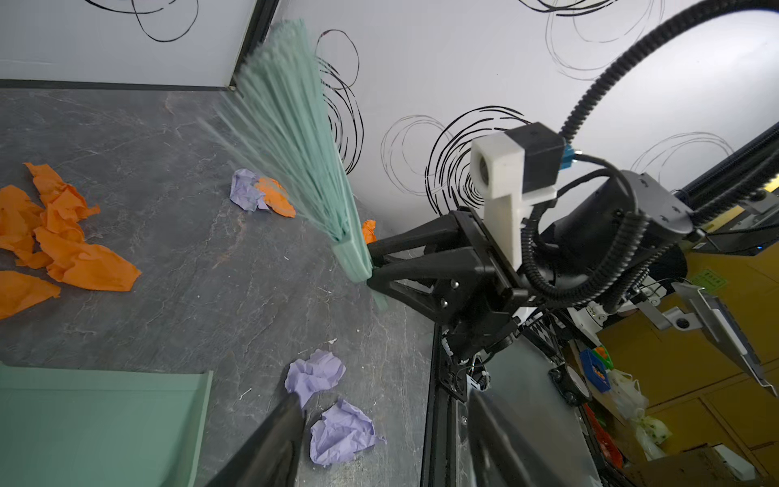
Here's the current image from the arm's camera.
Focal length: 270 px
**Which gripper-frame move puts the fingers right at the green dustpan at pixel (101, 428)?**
228mm left, 132mm down and 76mm forward

